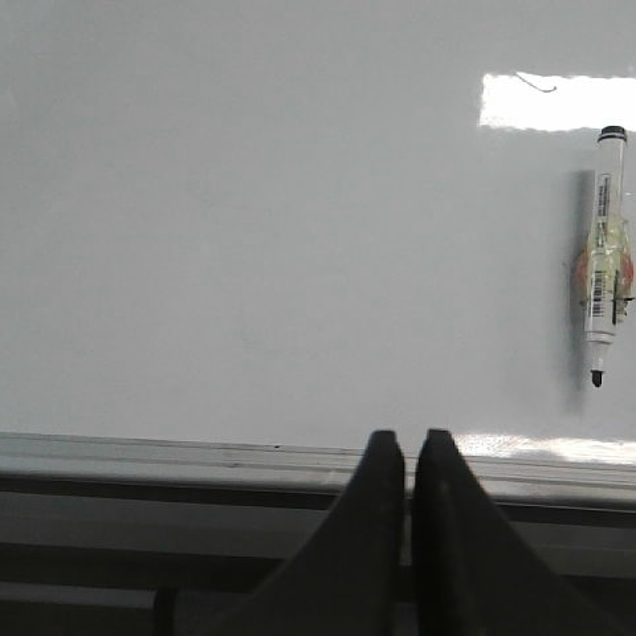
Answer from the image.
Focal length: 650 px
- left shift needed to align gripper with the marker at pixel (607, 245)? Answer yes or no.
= No.
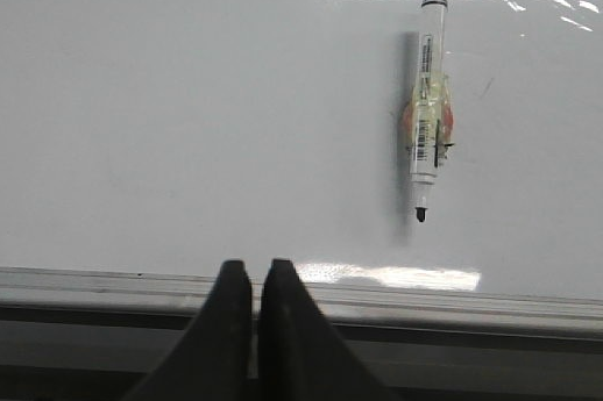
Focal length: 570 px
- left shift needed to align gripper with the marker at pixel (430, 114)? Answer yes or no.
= No.
